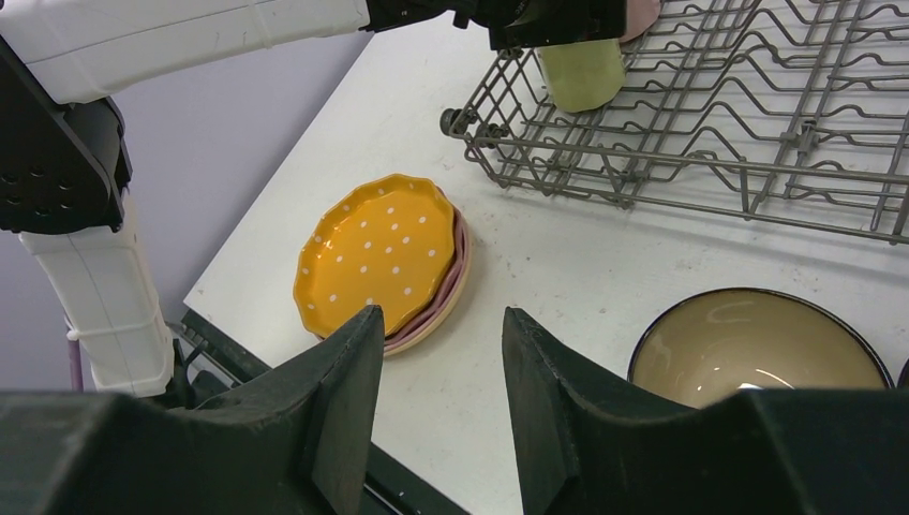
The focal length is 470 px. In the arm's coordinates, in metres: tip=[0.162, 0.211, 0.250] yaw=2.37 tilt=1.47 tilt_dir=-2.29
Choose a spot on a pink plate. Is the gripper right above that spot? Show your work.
Pink plate: pixel (459, 252)
Spot straight below the gripper: (611, 453)
Error right in the image ~ -0.099 m
Error up in the image ~ 0.183 m
Image right, in the arm's axes = (cos(yaw), sin(yaw)) = (cos(2.37), sin(2.37)) = (-0.717, 0.697)
Image up, in the arm's axes = (-sin(yaw), cos(yaw)) = (-0.697, -0.717)
Move = error right * image right + error up * image up = -0.099 * (-0.717, 0.697) + 0.183 * (-0.697, -0.717) = (-0.057, -0.200) m
New position = tip + move = (0.162, 0.211) + (-0.057, -0.200) = (0.105, 0.011) m
Length of the move = sqrt((-0.057)**2 + (-0.200)**2) = 0.208 m
Lined up (within 0.02 m)? 0.208 >= 0.02, so no
